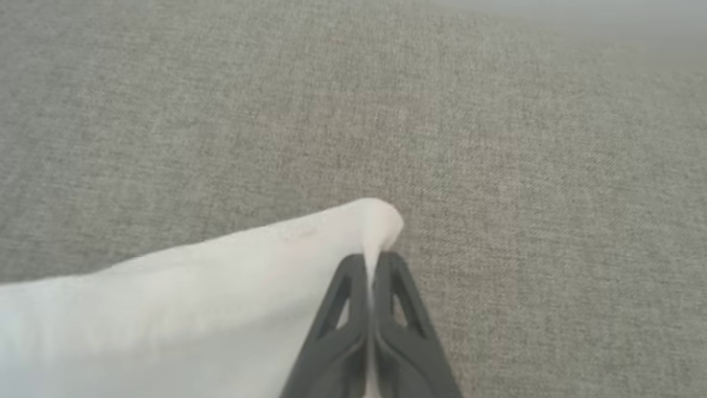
Q: For this image, determine the depth of the spot at (538, 371).
1: 92 millimetres
2: 10 millimetres
3: 20 millimetres
4: 43 millimetres
A: 1
Q: For this image, determine the depth of the spot at (101, 63).
1: 210 millimetres
2: 133 millimetres
A: 2
Q: For this image, determine the depth of the spot at (295, 125).
1: 23 millimetres
2: 40 millimetres
3: 124 millimetres
4: 71 millimetres
A: 3
Q: For this image, determine the depth of the spot at (145, 257).
1: 50 millimetres
2: 24 millimetres
3: 105 millimetres
4: 222 millimetres
A: 3
Q: For this image, determine the depth of the spot at (412, 12).
1: 420 millimetres
2: 700 millimetres
3: 151 millimetres
4: 252 millimetres
A: 3
